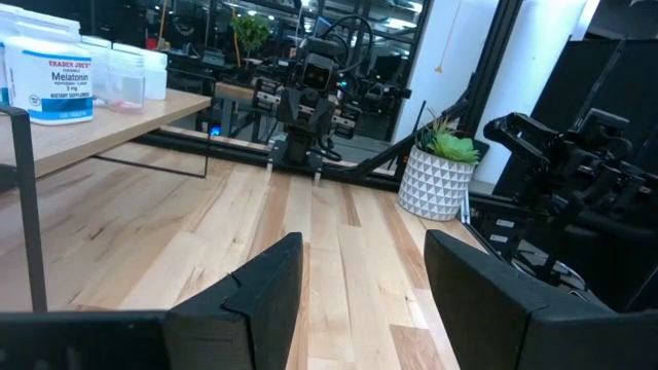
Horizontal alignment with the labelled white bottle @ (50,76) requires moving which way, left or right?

That's left.

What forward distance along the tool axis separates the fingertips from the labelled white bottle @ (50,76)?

Close to 6.9 inches.

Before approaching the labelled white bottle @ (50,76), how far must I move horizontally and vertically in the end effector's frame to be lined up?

Shift 9.1 inches left and 2.0 inches up.

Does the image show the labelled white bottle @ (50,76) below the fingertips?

No.

